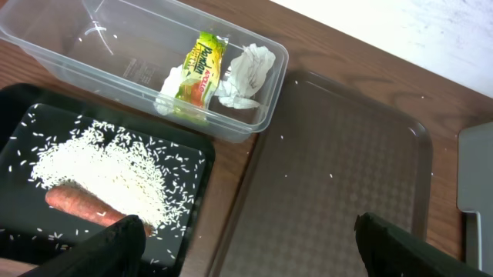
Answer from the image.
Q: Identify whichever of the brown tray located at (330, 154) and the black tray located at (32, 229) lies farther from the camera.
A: The brown tray is the more distant one.
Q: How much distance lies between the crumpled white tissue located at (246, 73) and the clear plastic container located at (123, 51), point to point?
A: Roughly 20.1 centimeters in a straight line.
